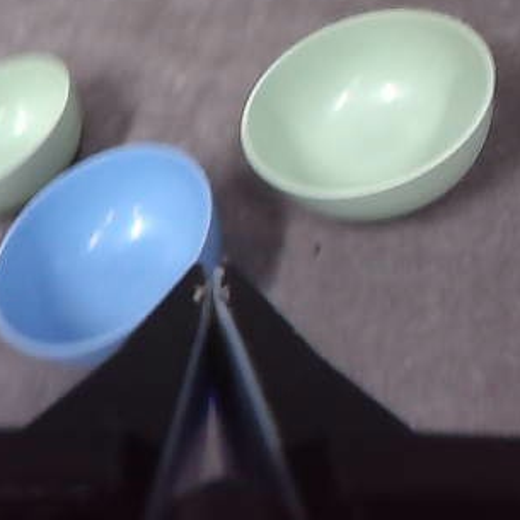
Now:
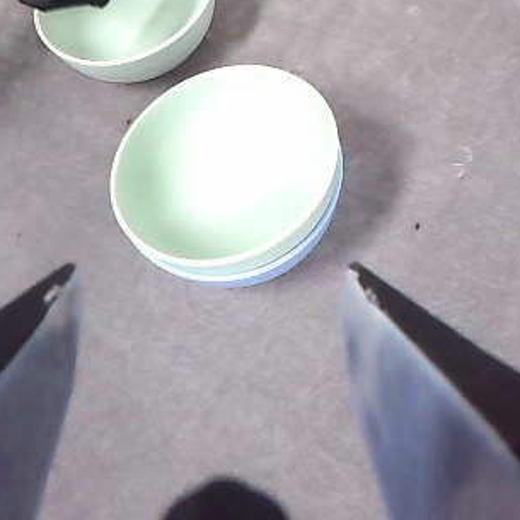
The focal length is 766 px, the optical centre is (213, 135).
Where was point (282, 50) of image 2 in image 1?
[157, 141]
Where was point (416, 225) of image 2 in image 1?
[315, 250]
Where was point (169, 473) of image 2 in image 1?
out of view
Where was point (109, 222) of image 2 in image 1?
[3, 355]
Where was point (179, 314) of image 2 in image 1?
hidden
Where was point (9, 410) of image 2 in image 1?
on the gripper
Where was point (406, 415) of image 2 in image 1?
on the gripper
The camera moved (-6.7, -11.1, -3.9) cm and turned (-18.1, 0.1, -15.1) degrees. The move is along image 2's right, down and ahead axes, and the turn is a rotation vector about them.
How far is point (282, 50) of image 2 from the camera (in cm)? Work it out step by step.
Match in image 1: (157, 141)
Lens distortion: small
Without the rotation = (157, 141) rotated by (18.1, -0.1, 15.1) degrees = (186, -122)
Disparity in y = -122 - 50 = -172 px
Pixels from centre = -122 - 135 = -257 px
Depth = (focal length * move down - pixels from centre * move ahead) / disparity = (766 * (-11.1) - (-257) * (-3.9)) / (-172) = (-8502.6 - 1002.3) / (-172) = -9504.9 / (-172) = 55.3 cm
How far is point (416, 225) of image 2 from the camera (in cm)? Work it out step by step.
Match in image 1: (315, 250)
Lens distortion: small
Without the rotation = (315, 250) rotated by (18.1, -0.1, 15.1) degrees = (312, 31)
Disparity in y = 31 - 225 = -194 px
Pixels from centre = 31 - 135 = -104 px
Depth = (focal length * move down - pixels from centre * move ahead) / disparity = (766 * (-11.1) - (-104) * (-3.9)) / (-194) = (-8502.6 - 405.6) / (-194) = -8908.2 / (-194) = 45.9 cm
